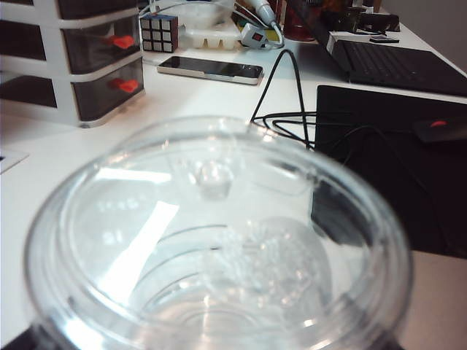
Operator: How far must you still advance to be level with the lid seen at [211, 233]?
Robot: 13 cm.
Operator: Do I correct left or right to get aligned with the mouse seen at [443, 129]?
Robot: Right.
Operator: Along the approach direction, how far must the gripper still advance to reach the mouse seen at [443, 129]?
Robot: 28 cm.
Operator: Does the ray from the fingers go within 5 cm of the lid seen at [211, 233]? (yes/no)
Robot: No.
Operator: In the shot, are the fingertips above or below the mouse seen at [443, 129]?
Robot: Below.
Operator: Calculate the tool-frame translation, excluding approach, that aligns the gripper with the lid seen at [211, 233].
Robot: Left by 1 cm / down by 8 cm.
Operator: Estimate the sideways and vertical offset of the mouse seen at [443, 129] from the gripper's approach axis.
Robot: Right by 23 cm / down by 5 cm.
